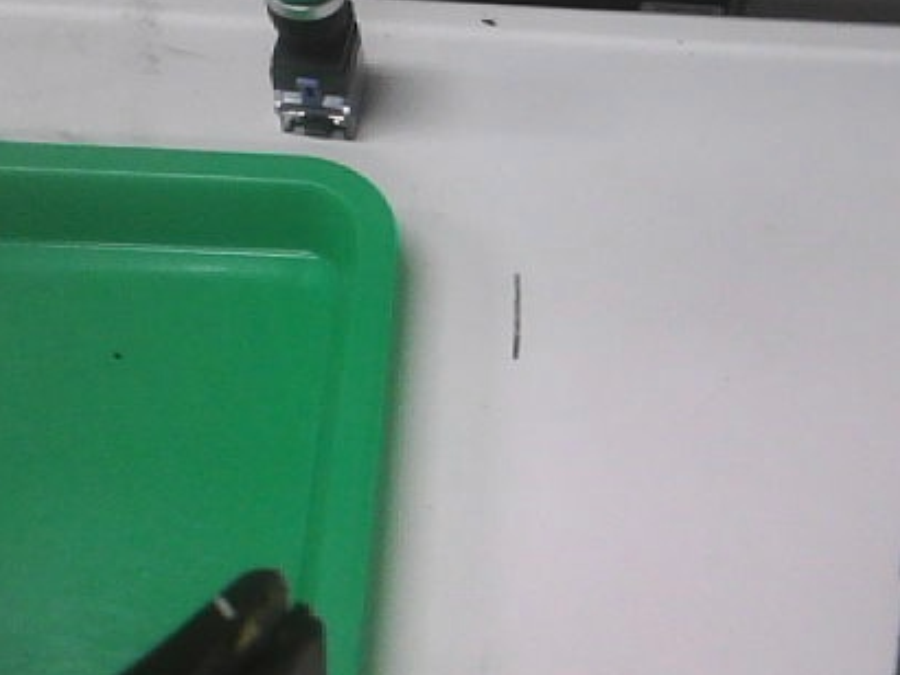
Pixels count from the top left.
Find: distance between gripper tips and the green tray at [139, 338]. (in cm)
Close to 30.5 centimeters.
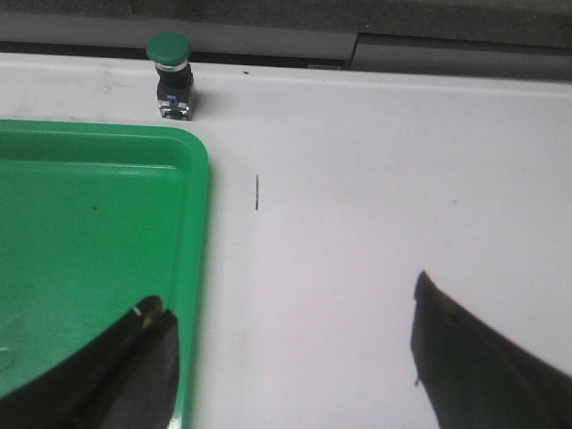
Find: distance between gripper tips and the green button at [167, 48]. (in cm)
Close to 32.7 centimeters.
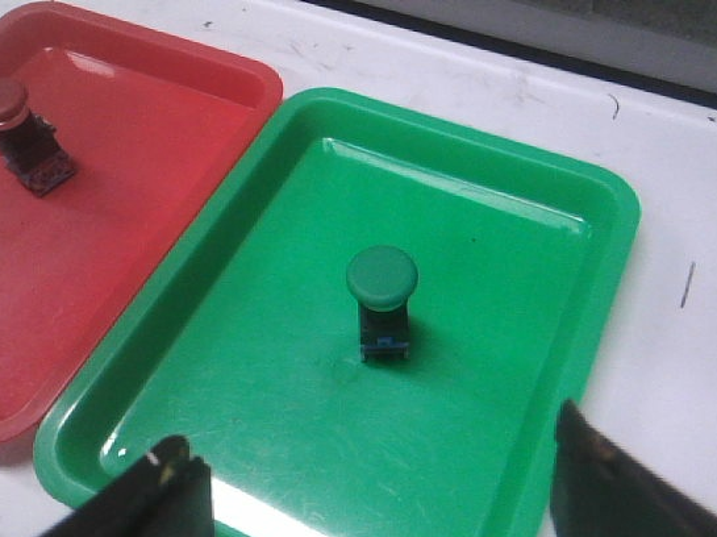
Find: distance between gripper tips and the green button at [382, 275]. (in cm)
Close to 22.4 centimeters.
